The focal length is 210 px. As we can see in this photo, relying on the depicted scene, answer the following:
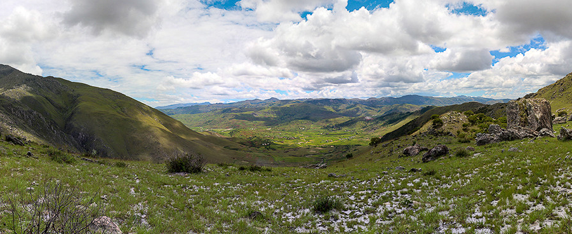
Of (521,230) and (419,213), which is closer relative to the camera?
(521,230)

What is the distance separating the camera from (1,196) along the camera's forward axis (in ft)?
33.2

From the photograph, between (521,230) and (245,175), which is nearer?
(521,230)

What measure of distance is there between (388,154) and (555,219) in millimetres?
33948

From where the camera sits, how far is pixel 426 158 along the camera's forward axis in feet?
85.9

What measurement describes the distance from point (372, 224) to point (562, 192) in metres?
9.16

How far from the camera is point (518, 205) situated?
9076 mm

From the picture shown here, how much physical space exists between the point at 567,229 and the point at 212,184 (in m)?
20.6

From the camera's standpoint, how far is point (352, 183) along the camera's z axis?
64.5 feet

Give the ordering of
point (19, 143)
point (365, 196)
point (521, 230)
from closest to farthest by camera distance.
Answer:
point (521, 230), point (365, 196), point (19, 143)

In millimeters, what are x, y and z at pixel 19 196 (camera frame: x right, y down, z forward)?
(-12136, 3652, 10709)

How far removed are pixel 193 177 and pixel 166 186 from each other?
465 centimetres

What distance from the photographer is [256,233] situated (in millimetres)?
9705

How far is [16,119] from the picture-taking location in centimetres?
8477

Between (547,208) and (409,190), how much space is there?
718 centimetres

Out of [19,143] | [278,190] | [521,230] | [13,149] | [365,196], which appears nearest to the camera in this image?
[521,230]

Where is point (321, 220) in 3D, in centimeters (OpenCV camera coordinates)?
(206, 576, 1172)

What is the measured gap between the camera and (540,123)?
29.2m

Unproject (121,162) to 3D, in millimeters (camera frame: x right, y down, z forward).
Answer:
(-18972, 5355, 26433)

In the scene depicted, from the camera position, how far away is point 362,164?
117 feet

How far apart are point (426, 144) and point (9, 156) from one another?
172 ft

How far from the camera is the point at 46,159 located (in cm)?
2145
